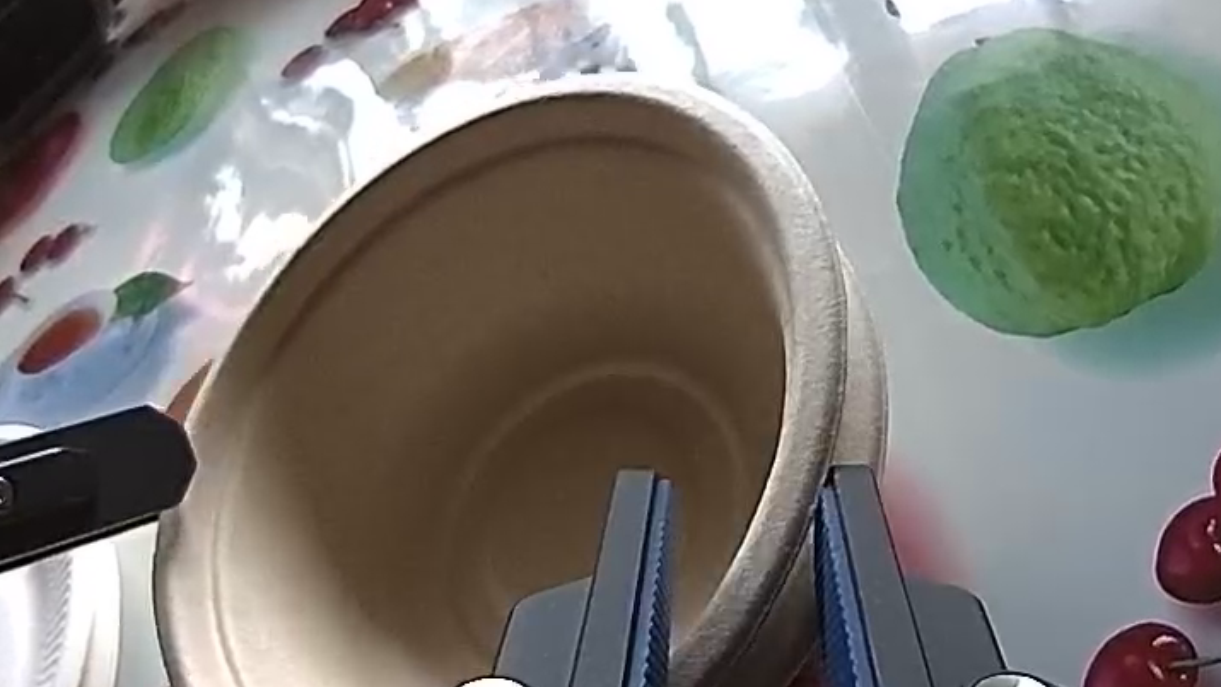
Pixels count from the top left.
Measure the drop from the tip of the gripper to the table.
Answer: 5.7 cm.
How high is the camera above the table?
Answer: 16.9 cm.
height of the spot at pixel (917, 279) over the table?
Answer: 0.0 cm.
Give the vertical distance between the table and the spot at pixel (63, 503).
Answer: 8.4 cm.
